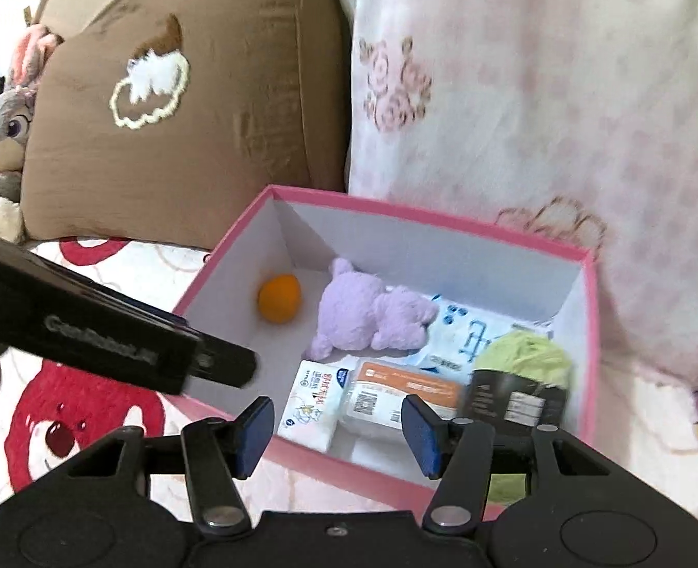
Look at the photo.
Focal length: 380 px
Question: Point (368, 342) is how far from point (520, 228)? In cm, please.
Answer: approx. 15.9 cm

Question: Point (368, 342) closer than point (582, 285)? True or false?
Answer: false

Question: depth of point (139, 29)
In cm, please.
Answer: approx. 33.0 cm

